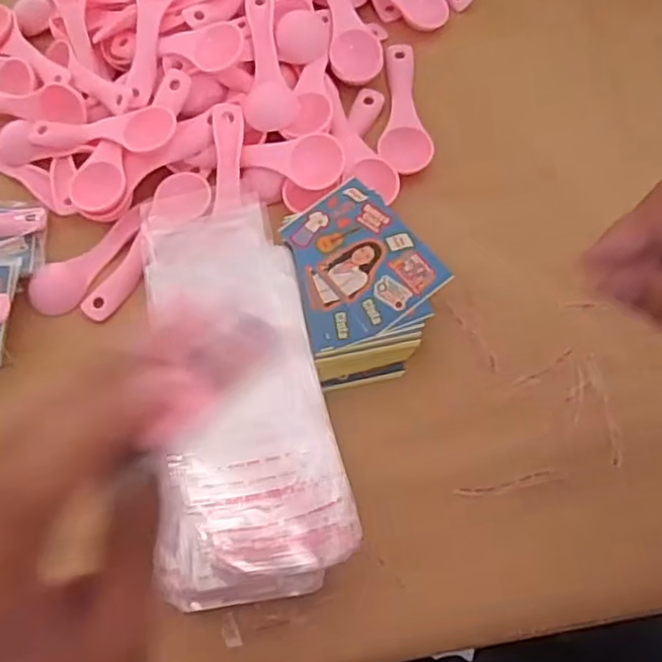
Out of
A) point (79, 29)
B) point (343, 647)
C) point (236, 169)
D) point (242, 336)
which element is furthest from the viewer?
point (79, 29)

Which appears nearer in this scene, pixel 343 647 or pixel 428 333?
pixel 343 647

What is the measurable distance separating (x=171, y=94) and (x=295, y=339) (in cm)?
19.7

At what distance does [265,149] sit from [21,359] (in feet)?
0.656

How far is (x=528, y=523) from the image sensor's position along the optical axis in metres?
0.354

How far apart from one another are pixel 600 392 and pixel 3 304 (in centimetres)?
35.5

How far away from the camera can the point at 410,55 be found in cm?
47.3

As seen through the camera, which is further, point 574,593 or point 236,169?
point 236,169

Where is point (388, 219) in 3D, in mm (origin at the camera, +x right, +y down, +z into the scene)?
(34, -66, 393)

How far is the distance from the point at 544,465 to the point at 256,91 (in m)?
0.294

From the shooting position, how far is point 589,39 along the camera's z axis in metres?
0.481

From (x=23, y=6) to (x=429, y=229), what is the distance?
361 mm

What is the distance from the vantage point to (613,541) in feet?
1.141

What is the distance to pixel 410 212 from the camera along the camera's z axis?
1.409ft

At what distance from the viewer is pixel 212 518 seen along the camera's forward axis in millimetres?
334

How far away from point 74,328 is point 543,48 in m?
0.381

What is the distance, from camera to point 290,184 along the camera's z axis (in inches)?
16.64

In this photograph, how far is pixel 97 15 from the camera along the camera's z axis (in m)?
0.474

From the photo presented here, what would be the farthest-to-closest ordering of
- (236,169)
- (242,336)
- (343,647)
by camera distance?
(236,169)
(242,336)
(343,647)

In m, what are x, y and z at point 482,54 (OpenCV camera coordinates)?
(0.110, -0.201, 0.479)

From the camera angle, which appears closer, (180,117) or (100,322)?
(100,322)

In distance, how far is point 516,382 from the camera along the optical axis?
1.250 feet

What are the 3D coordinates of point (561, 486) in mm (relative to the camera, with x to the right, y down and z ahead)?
(125, 85, 358)
